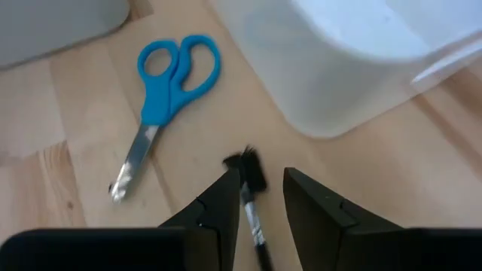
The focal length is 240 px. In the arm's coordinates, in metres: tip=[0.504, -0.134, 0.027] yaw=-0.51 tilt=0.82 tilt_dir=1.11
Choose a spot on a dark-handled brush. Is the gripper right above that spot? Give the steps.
Dark-handled brush: pixel (250, 197)
Where the gripper would land: (264, 197)
Error right in the picture ≈ -0.008 m
Error up in the picture ≈ -0.001 m
Picture right, in the arm's axes = (cos(yaw), sin(yaw)) = (cos(-0.51), sin(-0.51)) = (0.873, -0.488)
Picture up, in the arm's axes = (-sin(yaw), cos(yaw)) = (0.488, 0.873)
Move = error right × picture right + error up × picture up = -0.008 × (0.873, -0.488) + (-0.001) × (0.488, 0.873) = (-0.007, 0.003) m
Target = tip + move = (0.504, -0.134) + (-0.007, 0.003) = (0.497, -0.131) m
Length of the move = √((-0.007)² + 0.003²) = 0.008 m
Lined up (within 0.02 m)? 0.008 < 0.02, so yes
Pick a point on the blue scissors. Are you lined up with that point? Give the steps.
Blue scissors: pixel (162, 86)
Where the gripper would land: (264, 197)
Error right in the picture ≈ -0.064 m
Error up in the picture ≈ 0.071 m
Picture right, in the arm's axes = (cos(yaw), sin(yaw)) = (cos(-0.51), sin(-0.51)) = (0.873, -0.488)
Picture up, in the arm's axes = (-sin(yaw), cos(yaw)) = (0.488, 0.873)
Move = error right × picture right + error up × picture up = -0.064 × (0.873, -0.488) + 0.071 × (0.488, 0.873) = (-0.021, 0.093) m
Target = tip + move = (0.504, -0.134) + (-0.021, 0.093) = (0.483, -0.041) m
Length of the move = √((-0.021)² + 0.093²) = 0.095 m
Lined up (within 0.02 m)? 0.095 ≥ 0.02, so no
